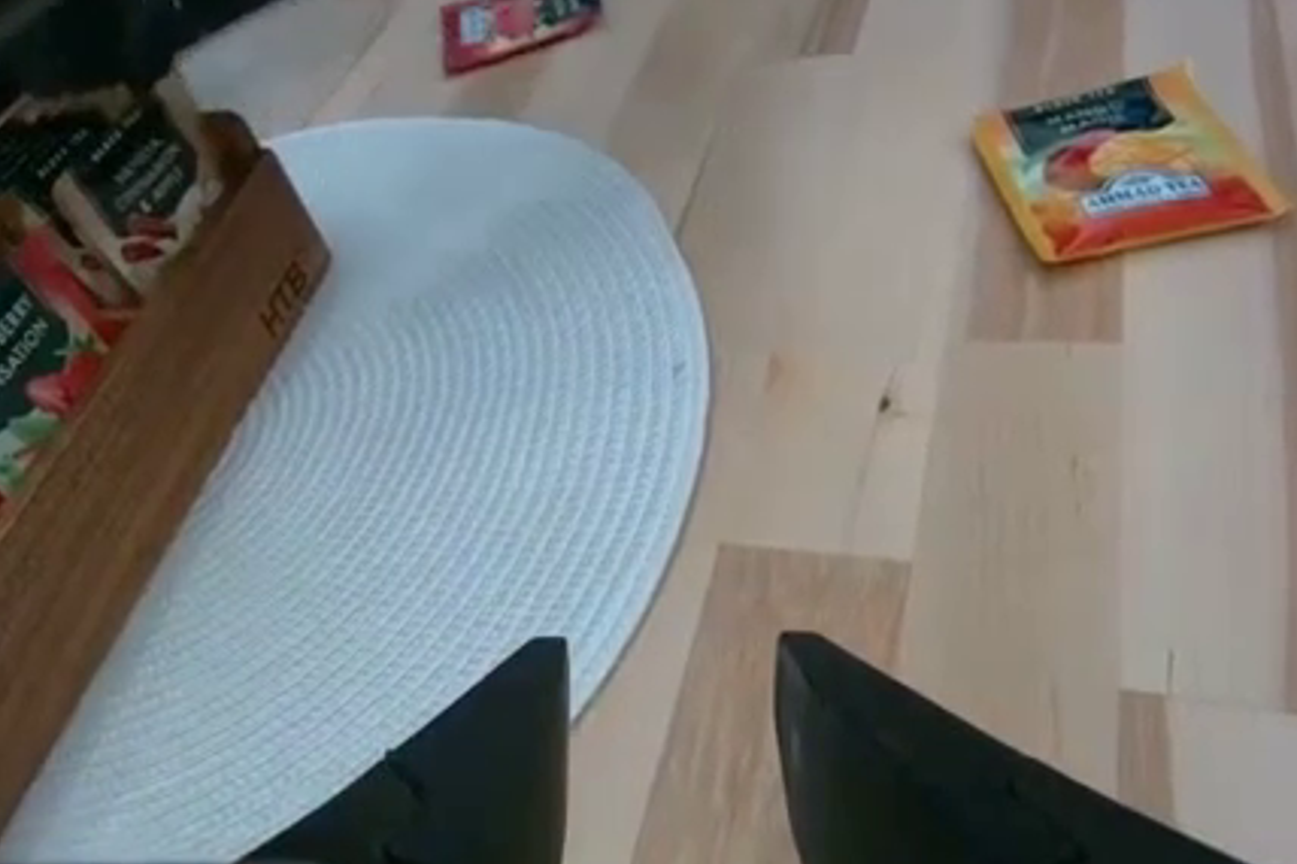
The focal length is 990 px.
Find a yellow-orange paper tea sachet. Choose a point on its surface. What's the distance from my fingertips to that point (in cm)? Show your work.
Where the fingertips would meet: pixel (680, 684), depth ≈ 11.0 cm
Yellow-orange paper tea sachet: pixel (1122, 171), depth ≈ 29.3 cm
Ahead = object depth − fingertip depth = 29.3 − 11.0 = 18.3 cm
Right of the fingertips ≈ 15.0 cm
Down from the fingertips ≈ -12.2 cm
Distance = √(ahead² + right² + down²) = √(18.3² + 15.0² + (-12.2)²) = 26.6 cm
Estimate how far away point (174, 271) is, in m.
0.310
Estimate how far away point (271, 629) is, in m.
0.278
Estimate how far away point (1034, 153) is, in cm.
30.7
